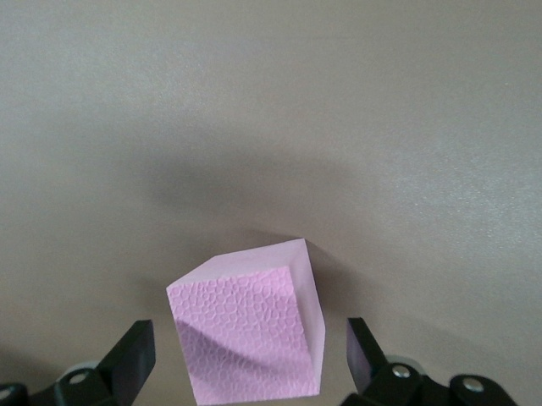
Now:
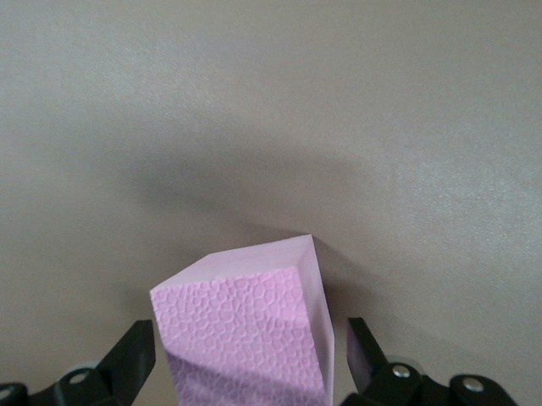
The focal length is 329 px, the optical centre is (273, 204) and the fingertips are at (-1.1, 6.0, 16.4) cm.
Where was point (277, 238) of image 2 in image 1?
[274, 242]
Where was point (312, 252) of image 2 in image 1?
[304, 253]
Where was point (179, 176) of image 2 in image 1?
[186, 182]
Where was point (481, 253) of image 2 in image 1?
[452, 253]
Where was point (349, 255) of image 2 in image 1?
[338, 255]
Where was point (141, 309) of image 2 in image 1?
[155, 302]
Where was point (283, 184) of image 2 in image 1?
[280, 192]
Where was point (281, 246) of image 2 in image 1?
[277, 249]
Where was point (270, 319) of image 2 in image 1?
[267, 310]
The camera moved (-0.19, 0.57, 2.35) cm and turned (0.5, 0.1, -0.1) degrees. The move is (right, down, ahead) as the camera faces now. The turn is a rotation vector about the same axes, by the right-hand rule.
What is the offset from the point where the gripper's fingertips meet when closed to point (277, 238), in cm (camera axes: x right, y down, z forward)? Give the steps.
In image 1: (274, 242)
Lens distortion: small
With the camera's turn undone = (274, 242) rotated by (-0.5, -0.1, 0.1) degrees = (273, 245)
Disparity in y = 245 - 238 = 7 px, too small to triangulate
Estimated depth ≈ 17.8 cm
Right of the camera = (x - centre x) × depth / focal length = (277 - 273) × 17.8 / 329 = 0.2 cm
Down from the camera = (y - centre y) × depth / focal length = (238 - 204) × 17.8 / 329 = 1.8 cm
From the fingertips = (right, down, depth) - fingertips = (0.2, 1.8, 17.8) - (-1.1, 6.0, 16.4) = (1.3, -4.2, 1.4) cm
Between the fingers? no
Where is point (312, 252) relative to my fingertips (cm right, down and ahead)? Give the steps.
In image 1: (304, 253)
Lens distortion: small
With the camera's turn undone = (304, 253) rotated by (-0.5, -0.1, 0.1) degrees = (303, 256)
Disparity in x = 303 - 312 = -9 px, too small to triangulate
Estimated depth ≈ 16.1 cm
Right of the camera = (x - centre x) × depth / focal length = (312 - 273) × 16.1 / 329 = 1.9 cm
Down from the camera = (y - centre y) × depth / focal length = (252 - 204) × 16.1 / 329 = 2.3 cm
From the fingertips = (right, down, depth) - fingertips = (1.9, 2.3, 16.1) - (-1.1, 6.0, 16.4) = (3.0, -3.7, -0.3) cm
Between the fingers? no
